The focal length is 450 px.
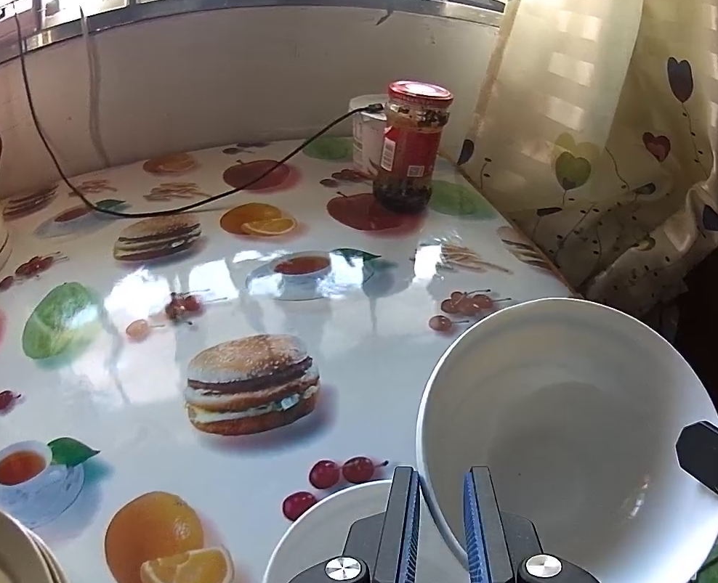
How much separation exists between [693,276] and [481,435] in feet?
3.071

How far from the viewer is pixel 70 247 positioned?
1.324ft

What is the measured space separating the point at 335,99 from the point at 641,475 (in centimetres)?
60.4

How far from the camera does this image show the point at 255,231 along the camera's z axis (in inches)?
17.10

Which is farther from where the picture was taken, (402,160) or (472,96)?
(472,96)

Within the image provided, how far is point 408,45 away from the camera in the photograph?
0.579m

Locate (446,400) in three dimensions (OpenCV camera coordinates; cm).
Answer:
(2.8, 3.5, 14.1)

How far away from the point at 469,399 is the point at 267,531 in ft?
0.486

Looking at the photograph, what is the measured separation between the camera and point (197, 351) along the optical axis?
0.312 metres

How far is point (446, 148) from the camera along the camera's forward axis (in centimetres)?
66.8

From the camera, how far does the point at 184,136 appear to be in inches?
22.58

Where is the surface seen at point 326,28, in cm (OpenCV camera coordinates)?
(-5.8, -36.0, 53.4)

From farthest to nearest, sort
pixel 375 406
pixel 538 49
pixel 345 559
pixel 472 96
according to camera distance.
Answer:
pixel 472 96 → pixel 538 49 → pixel 375 406 → pixel 345 559

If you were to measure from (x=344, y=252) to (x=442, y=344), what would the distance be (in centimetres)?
13.6

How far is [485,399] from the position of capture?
0.150m

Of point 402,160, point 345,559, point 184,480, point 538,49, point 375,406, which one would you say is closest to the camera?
point 345,559

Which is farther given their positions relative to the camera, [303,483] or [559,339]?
[303,483]

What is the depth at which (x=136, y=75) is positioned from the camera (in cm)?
49.2

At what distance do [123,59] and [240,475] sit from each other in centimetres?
53.6

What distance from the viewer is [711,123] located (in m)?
0.391

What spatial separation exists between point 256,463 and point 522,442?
0.164 metres

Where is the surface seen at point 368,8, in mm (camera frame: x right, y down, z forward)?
(-5, -394, 529)

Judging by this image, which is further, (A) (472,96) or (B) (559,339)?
(A) (472,96)
